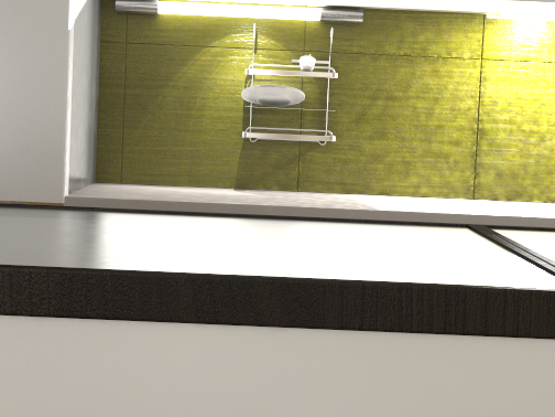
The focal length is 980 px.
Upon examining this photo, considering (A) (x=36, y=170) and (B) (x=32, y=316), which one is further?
(A) (x=36, y=170)

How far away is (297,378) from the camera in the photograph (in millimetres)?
1086

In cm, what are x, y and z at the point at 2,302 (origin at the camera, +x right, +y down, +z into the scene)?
(-30, 10, 107)

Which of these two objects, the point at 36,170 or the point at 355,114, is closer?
the point at 36,170

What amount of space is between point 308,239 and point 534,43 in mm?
1667

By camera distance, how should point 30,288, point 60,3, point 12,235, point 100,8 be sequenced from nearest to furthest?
point 30,288, point 12,235, point 60,3, point 100,8

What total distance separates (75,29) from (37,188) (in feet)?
1.35

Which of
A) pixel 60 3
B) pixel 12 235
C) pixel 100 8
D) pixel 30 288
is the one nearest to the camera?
pixel 30 288

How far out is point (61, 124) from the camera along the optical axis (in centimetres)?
239

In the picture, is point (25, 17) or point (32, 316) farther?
point (25, 17)

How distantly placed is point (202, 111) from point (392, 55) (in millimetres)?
583

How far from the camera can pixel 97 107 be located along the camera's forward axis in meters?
2.84

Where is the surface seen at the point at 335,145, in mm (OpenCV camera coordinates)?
(170, -187, 2876)

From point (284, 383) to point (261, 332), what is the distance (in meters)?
0.06

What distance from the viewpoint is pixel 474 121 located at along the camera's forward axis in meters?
2.88

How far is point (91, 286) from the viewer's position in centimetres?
107

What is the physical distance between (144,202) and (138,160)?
0.48m

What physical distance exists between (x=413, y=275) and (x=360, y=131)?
1.74 meters

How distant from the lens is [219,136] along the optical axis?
2.87 meters

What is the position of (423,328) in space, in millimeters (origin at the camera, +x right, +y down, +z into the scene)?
(160, 130, 1077)

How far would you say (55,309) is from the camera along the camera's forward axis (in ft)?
3.50

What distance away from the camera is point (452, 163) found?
289 cm

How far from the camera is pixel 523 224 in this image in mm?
2442
